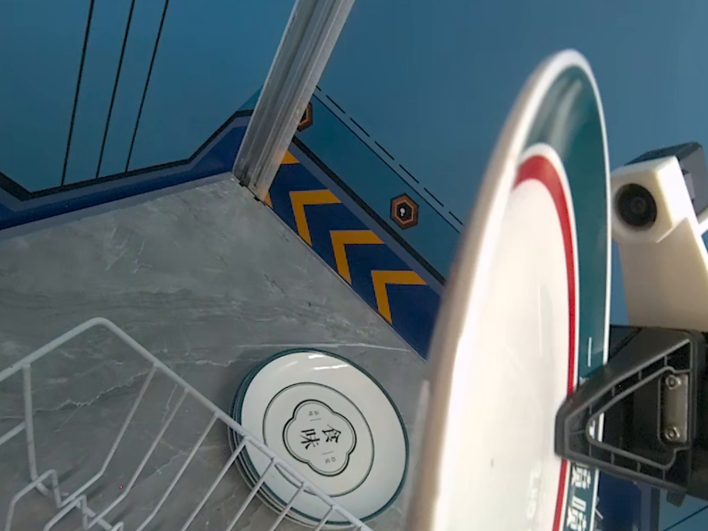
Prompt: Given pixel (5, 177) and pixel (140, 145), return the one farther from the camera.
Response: pixel (140, 145)

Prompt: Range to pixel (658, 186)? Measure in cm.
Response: 21 cm

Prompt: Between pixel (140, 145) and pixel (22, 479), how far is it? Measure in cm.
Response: 35 cm

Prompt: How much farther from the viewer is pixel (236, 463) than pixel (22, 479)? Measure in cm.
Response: 6 cm

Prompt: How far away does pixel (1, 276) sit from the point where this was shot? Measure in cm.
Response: 51 cm

